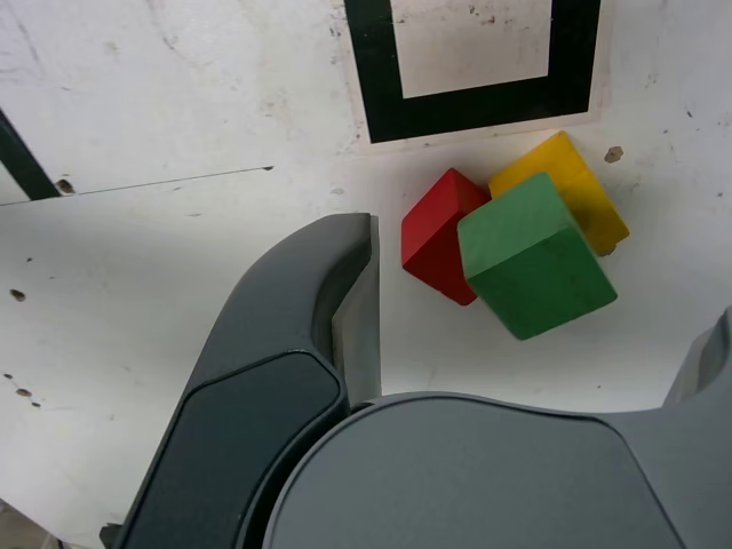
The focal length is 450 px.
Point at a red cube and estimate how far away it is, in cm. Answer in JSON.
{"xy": [430, 246], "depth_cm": 19.5}
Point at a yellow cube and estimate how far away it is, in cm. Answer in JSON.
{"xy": [555, 157], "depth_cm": 18.8}
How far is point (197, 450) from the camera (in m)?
0.064
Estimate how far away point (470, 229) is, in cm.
16.8
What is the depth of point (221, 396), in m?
0.071
